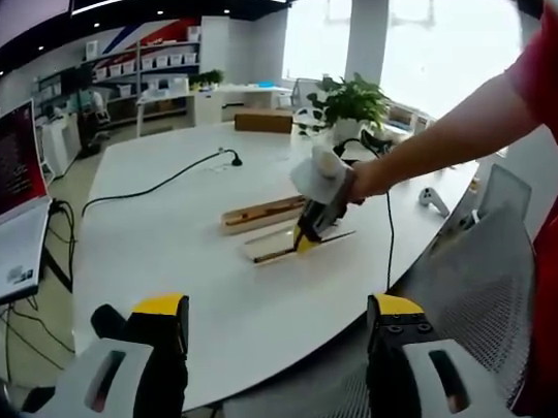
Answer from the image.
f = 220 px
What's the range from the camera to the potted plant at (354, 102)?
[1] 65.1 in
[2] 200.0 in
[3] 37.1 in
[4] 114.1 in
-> [3] 37.1 in
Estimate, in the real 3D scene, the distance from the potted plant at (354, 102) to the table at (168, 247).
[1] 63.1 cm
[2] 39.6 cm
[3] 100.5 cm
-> [3] 100.5 cm
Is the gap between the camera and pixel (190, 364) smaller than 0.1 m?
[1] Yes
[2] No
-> [2] No
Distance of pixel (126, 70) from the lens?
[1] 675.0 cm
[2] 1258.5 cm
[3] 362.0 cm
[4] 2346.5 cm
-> [3] 362.0 cm
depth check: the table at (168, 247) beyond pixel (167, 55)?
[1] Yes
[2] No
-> [2] No
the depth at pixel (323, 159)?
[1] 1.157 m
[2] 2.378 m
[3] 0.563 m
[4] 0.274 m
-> [4] 0.274 m
